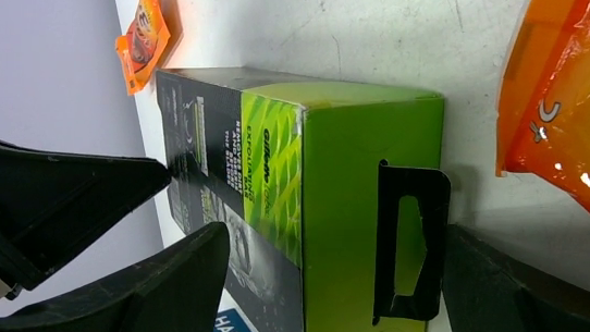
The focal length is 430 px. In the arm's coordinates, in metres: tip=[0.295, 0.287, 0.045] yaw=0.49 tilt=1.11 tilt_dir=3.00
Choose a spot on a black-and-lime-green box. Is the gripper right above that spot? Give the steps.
Black-and-lime-green box: pixel (275, 155)
Going straight down, the gripper lands at: (324, 226)
Error right in the picture: about 0.000 m
Error up in the picture: about 0.028 m
Picture right, in the arm's axes = (cos(yaw), sin(yaw)) = (cos(0.49), sin(0.49)) = (0.882, 0.471)
Picture up, in the arm's axes = (-sin(yaw), cos(yaw)) = (-0.471, 0.882)
Move = error right * picture right + error up * picture up = 0.000 * (0.882, 0.471) + 0.028 * (-0.471, 0.882) = (-0.013, 0.025) m
New position = tip + move = (0.295, 0.287) + (-0.013, 0.025) = (0.282, 0.312) m
Length of the move = sqrt((-0.013)^2 + 0.025^2) = 0.028 m
Lined up (within 0.02 m)? 0.028 >= 0.02, so no
